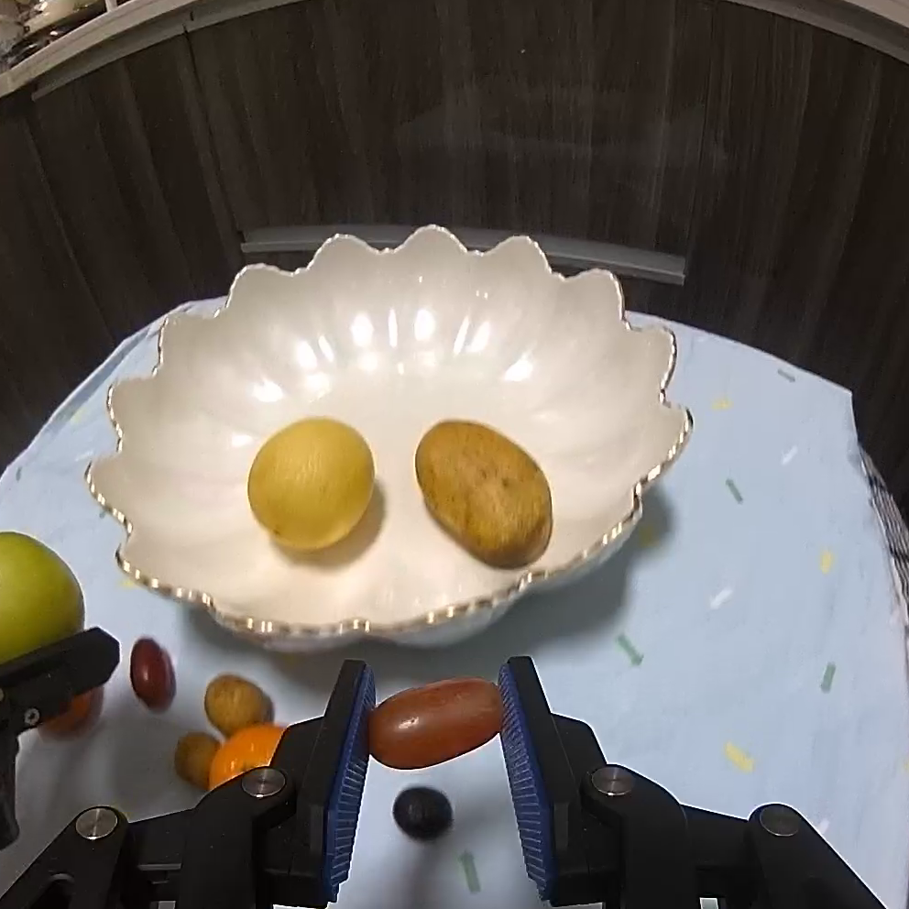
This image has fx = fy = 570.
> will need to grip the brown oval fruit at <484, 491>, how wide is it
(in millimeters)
about 50 millimeters
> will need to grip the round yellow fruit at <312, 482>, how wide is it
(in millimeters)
about 58 millimeters
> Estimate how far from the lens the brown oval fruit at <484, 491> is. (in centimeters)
about 23.5 centimeters
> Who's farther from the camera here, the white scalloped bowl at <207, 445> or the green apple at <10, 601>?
the white scalloped bowl
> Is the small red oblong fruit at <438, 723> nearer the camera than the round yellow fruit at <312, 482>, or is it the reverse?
the small red oblong fruit
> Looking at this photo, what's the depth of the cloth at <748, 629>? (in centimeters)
about 22.0 centimeters
